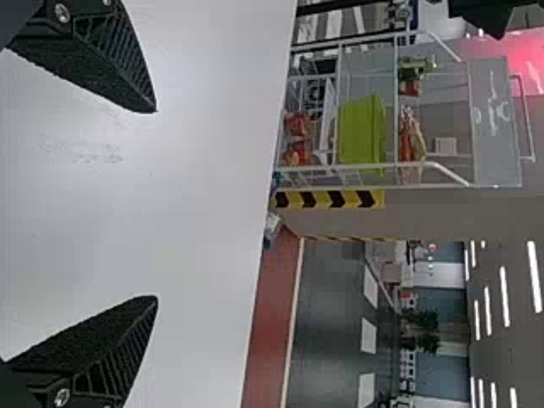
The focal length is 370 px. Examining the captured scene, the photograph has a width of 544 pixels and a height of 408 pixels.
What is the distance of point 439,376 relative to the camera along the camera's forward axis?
918.4 cm

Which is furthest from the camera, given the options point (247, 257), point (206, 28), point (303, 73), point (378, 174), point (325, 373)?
point (325, 373)

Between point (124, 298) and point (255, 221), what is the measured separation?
250 millimetres

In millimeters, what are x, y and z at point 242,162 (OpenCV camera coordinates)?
(-38, -55, 493)

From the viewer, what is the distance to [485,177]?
1.619 m

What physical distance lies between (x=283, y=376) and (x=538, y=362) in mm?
4599

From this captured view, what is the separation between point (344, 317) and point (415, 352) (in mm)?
5985

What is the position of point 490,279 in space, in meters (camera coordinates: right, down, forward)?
(4.768, 1.655, 7.654)

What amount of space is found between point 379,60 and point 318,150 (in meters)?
0.625

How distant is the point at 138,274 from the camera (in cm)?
32.1

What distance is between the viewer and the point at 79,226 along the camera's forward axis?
0.270 metres

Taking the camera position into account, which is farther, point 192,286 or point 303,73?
point 303,73

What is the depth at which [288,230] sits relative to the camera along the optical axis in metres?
3.032

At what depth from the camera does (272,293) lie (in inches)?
107.58

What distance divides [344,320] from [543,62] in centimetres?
363.0

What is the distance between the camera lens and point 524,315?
18.778 feet

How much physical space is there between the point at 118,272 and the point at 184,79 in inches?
7.90

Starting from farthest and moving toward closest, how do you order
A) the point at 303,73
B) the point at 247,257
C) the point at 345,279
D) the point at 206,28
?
1. the point at 345,279
2. the point at 303,73
3. the point at 247,257
4. the point at 206,28

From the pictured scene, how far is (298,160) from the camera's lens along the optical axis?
5.949ft

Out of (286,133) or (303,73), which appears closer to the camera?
(286,133)

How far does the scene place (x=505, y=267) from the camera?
269.99 inches

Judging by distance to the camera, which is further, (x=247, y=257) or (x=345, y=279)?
(x=345, y=279)

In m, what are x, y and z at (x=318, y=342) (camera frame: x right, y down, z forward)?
(0.482, 1.415, 3.742)
